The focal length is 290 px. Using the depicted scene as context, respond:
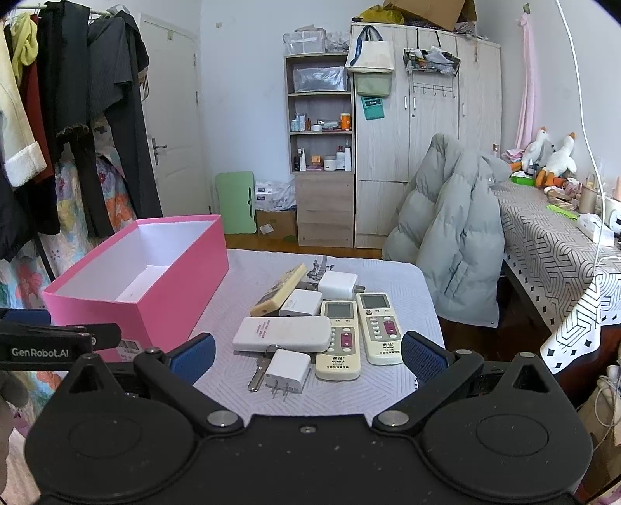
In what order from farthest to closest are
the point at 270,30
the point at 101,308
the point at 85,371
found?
1. the point at 270,30
2. the point at 101,308
3. the point at 85,371

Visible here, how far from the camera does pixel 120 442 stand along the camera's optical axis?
42 millimetres

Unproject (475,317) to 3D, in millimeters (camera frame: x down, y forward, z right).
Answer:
(169, 922, 615)

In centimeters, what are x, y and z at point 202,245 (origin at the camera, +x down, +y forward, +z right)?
(-4.0, 42.6, -16.1)

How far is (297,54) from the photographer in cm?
164.3

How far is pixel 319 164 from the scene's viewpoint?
2.130 meters

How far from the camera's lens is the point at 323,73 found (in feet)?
5.589

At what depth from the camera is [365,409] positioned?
0.893 ft

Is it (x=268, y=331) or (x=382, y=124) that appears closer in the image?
(x=268, y=331)

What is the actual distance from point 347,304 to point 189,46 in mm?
2553

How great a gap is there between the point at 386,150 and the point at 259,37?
1430 mm

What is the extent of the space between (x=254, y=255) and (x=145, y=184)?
0.694m

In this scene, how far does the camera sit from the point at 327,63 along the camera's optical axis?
1687 millimetres

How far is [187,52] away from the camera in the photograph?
1.731m

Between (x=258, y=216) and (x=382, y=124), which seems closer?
(x=382, y=124)

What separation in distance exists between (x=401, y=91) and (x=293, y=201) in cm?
121.9

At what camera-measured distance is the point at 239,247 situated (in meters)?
2.415

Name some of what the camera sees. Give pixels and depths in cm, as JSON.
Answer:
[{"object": "white remote", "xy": [283, 333], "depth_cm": 34.8}, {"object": "silver key", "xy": [257, 372], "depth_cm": 32.2}, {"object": "white adapter", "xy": [301, 302], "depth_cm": 40.5}, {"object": "cream remote", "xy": [339, 341], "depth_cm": 34.7}, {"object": "white plug", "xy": [287, 371], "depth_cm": 30.1}, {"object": "grey puffer jacket", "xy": [446, 232], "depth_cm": 81.0}]
